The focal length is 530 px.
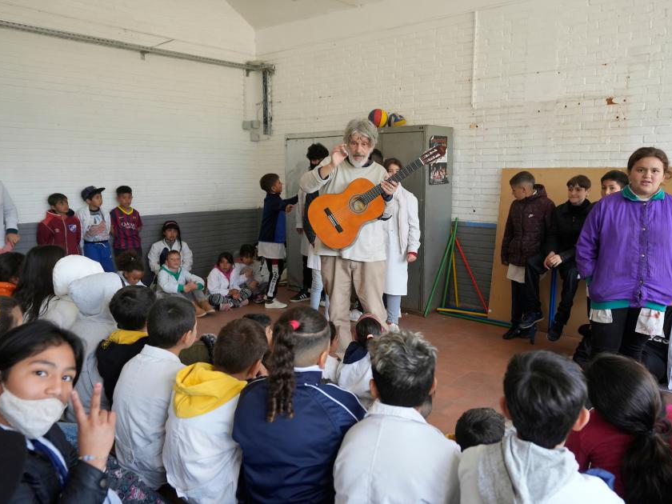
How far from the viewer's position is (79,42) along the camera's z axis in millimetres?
6022

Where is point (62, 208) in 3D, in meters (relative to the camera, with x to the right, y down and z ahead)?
(-2.89, -0.46, 5.73)

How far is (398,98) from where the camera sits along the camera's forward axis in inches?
242

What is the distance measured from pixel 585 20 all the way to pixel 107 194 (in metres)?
5.38

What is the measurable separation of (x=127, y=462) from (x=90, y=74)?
5265 millimetres

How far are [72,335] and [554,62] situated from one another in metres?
4.86

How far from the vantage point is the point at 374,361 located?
1628 mm

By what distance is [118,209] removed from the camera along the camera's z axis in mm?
6303

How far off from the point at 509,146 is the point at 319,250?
8.69 ft

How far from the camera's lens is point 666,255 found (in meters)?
2.80

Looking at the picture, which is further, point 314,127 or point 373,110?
point 314,127

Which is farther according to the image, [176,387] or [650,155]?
[650,155]

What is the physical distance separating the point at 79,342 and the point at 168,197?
19.0 ft

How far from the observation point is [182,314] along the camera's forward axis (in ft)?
7.29

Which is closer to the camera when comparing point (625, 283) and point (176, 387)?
point (176, 387)

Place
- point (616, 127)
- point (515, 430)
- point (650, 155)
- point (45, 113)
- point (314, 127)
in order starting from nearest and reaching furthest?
point (515, 430), point (650, 155), point (616, 127), point (45, 113), point (314, 127)

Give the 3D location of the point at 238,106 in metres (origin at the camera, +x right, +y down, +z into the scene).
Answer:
(-1.39, -2.06, 7.62)

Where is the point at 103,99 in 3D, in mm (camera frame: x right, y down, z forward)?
(-2696, -1769, 6268)

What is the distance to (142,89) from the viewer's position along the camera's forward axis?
6596 mm

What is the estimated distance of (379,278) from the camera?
3.70 m

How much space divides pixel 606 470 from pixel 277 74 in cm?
684

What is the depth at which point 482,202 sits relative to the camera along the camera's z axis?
18.3 feet

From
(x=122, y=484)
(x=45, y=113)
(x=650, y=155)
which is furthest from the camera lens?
(x=45, y=113)
